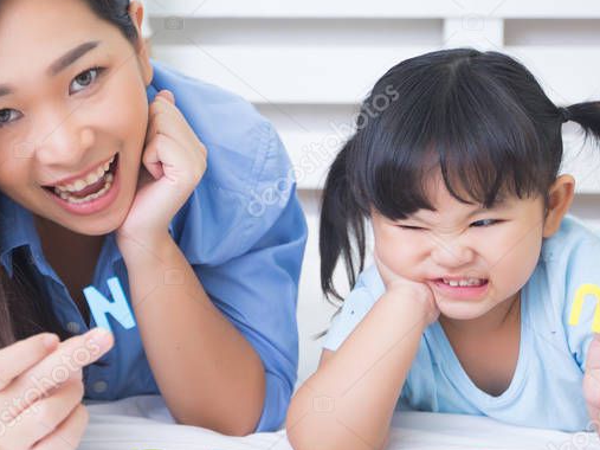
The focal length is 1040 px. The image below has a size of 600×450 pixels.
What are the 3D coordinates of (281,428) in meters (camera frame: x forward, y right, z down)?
(1.23, -0.02, 0.24)

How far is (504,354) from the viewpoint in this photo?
1210 millimetres

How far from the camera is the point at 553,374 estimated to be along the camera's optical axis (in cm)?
117

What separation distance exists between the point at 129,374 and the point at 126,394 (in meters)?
0.04

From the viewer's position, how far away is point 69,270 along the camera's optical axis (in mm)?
1271

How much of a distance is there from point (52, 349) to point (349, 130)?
4.93 ft

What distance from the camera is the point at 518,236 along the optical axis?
1.05 metres

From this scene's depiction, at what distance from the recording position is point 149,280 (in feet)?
3.67

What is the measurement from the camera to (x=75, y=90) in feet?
3.31

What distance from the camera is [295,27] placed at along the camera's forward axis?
2.34 meters

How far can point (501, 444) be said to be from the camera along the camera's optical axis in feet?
3.63

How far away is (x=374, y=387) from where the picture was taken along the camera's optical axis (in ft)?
3.40

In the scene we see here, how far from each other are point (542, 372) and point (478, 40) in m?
1.20

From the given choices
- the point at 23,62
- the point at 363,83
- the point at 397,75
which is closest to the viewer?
the point at 23,62

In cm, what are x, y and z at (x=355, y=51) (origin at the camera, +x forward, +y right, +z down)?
(226, 12, -38)

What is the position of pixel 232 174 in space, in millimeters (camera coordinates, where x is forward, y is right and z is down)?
(1239, -81, -60)

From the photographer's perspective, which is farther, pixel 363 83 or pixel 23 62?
pixel 363 83

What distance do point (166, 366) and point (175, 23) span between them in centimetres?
130

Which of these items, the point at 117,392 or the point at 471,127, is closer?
the point at 471,127

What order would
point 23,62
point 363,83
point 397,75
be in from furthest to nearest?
1. point 363,83
2. point 397,75
3. point 23,62

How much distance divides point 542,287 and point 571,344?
0.25ft

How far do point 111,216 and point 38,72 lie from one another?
181mm
